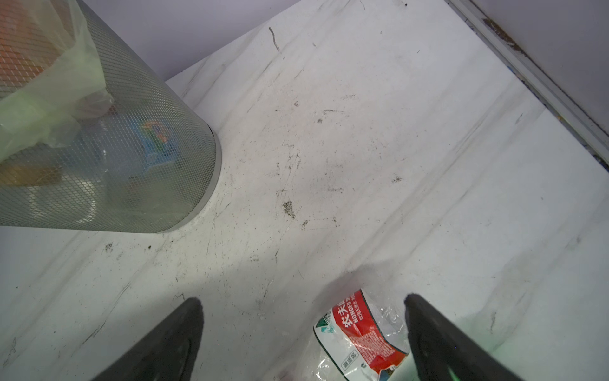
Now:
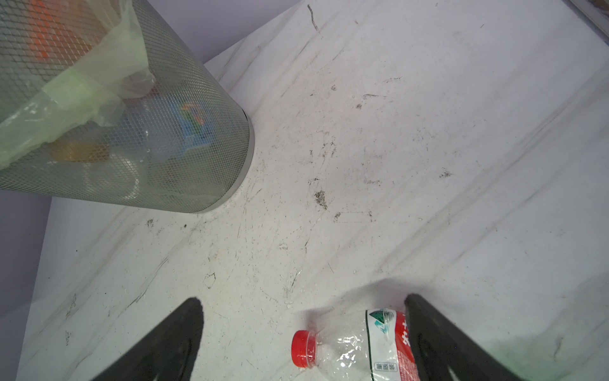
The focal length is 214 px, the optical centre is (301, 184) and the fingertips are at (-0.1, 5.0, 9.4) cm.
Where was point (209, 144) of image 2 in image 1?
[173, 161]
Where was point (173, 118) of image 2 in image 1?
[133, 136]
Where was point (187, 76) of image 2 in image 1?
[148, 94]
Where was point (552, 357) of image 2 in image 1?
[489, 330]
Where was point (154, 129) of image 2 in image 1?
[113, 148]
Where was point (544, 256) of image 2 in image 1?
[477, 244]
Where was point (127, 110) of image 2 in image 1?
[82, 131]
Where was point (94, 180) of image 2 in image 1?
[43, 204]
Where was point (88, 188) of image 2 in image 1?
[36, 213]
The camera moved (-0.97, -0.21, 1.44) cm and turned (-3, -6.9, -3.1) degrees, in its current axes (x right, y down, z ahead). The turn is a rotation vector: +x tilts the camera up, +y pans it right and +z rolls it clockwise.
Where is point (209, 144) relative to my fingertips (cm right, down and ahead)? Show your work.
In image 1: (173, 161)
Lens distortion: small
Corrected for the turn = (173, 161) rotated by (3, 6.9, 3.1) degrees = (207, 145)
Parallax in x = 207 - 209 = -2 px, too small to triangulate
Depth ≈ 28.5 cm
Right of the camera ≈ -12.2 cm
Down from the camera ≈ -5.0 cm
From the fingertips = (right, down, depth) - fingertips = (-12.2, -5.0, 28.5) - (-0.1, 5.0, 9.4) = (-12.1, -10.0, 19.1) cm
Is that point where the fingertips would close? no
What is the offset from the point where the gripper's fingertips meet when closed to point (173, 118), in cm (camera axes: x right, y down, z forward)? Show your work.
In image 1: (133, 136)
Lens distortion: small
Corrected for the turn = (133, 136) rotated by (3, 6.9, 3.1) degrees = (172, 121)
Parallax in y = 121 - 118 = 3 px, too small to triangulate
Depth ≈ 23.2 cm
Right of the camera ≈ -13.9 cm
Down from the camera ≈ -6.7 cm
From the fingertips = (right, down, depth) - fingertips = (-13.9, -6.7, 23.2) - (-0.1, 5.0, 9.4) = (-13.8, -11.7, 13.8) cm
Is that point where the fingertips would close? no
